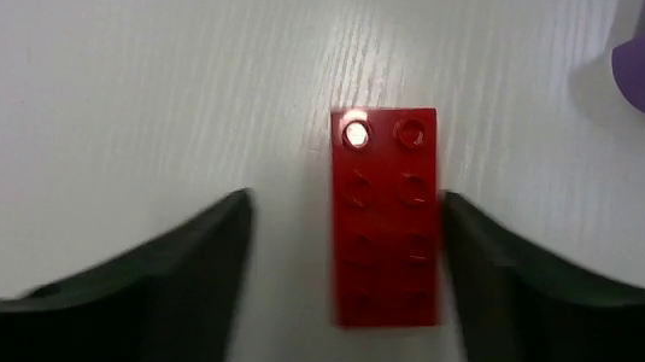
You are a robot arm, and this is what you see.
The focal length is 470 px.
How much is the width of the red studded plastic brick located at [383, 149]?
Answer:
3.0 centimetres
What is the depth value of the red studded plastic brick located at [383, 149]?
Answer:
13.6 centimetres
